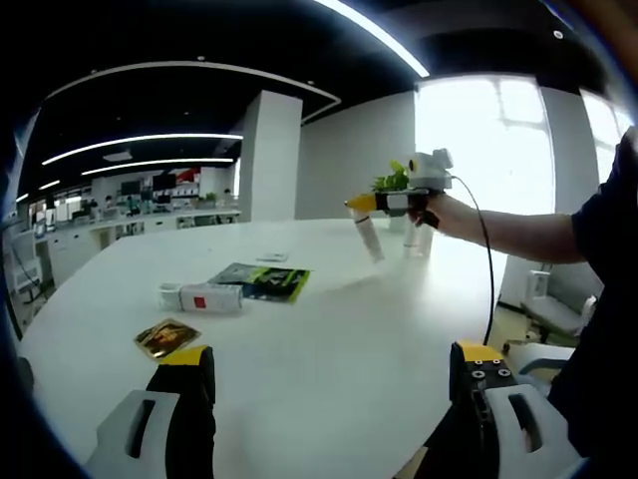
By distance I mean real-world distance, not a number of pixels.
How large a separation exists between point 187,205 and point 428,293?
531.8 centimetres

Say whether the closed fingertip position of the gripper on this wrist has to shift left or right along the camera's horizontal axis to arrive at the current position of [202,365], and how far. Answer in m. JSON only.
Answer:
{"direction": "left", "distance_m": 0.057}

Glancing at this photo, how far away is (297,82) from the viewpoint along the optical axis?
224.6cm

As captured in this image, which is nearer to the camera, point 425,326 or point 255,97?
point 425,326

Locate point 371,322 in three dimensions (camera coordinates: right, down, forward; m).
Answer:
(0.049, 0.083, 0.234)

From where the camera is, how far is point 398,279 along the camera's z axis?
37.4 centimetres

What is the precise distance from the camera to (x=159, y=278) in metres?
0.30

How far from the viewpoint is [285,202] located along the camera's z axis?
10.010 feet

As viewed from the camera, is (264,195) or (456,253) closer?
(456,253)

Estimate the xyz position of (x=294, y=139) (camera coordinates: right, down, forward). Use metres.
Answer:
(-0.526, -1.715, 2.873)

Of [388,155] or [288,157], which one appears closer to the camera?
[388,155]

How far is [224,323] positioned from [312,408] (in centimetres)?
14.3

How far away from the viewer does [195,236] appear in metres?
0.70

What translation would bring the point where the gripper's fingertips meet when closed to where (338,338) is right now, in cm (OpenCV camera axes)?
(1.2, 3.8, 7.9)

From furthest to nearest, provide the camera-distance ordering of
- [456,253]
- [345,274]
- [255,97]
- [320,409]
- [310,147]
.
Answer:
[310,147] > [255,97] > [456,253] > [345,274] > [320,409]

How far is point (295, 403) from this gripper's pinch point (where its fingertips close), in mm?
61

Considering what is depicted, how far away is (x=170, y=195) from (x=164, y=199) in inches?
7.15

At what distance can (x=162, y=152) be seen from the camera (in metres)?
3.79

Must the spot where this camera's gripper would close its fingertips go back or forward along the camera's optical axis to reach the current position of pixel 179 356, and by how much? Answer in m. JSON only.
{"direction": "back", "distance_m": 0.049}

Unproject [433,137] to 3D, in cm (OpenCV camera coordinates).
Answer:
(127.0, -139.6, 207.8)

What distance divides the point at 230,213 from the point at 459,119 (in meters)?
2.92

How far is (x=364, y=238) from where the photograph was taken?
1.159ft

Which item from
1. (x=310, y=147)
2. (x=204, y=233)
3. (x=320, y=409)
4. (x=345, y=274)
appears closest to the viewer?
(x=320, y=409)

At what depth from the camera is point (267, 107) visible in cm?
245.0

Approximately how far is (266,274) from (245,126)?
3.40 m

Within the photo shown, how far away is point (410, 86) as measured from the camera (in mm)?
2049

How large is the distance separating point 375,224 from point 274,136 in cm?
227.3
